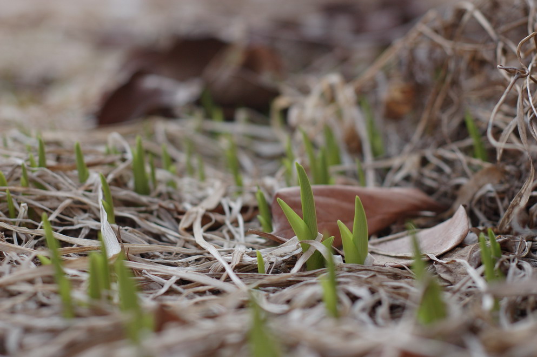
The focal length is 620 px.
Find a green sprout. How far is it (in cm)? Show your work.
Pixel: (308, 219)
Opposite edges: (296, 164), (311, 270)
Size in pixels = √((311 − 296)² + (270 − 164)²) = 107 px
True size ≈ 4.5 cm
Distance = focal length × true size / size in pixels = 620 × 4.5 / 107 = 26.1 cm
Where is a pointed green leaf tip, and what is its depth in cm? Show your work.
Pixel: (307, 202)
Opposite edges: (299, 164), (314, 238)
Size in pixels = √((314 − 299)² + (238 − 164)²) = 76 px
True size ≈ 3.1 cm
Distance = focal length × true size / size in pixels = 620 × 3.1 / 76 = 25.3 cm
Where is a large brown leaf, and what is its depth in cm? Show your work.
Pixel: (343, 207)
Opposite edges: (272, 212), (439, 204)
Size in pixels = √((439 − 272)² + (212 − 204)²) = 167 px
True size ≈ 8.5 cm
Distance = focal length × true size / size in pixels = 620 × 8.5 / 167 = 31.6 cm
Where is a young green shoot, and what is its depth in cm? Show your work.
Pixel: (58, 269)
Opposite edges: (43, 213), (71, 317)
Size in pixels = √((71 − 43)² + (317 − 213)²) = 108 px
True size ≈ 3.7 cm
Distance = focal length × true size / size in pixels = 620 × 3.7 / 108 = 21.2 cm
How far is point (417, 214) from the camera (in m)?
0.33
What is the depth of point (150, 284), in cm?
25.6
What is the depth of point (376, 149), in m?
0.43
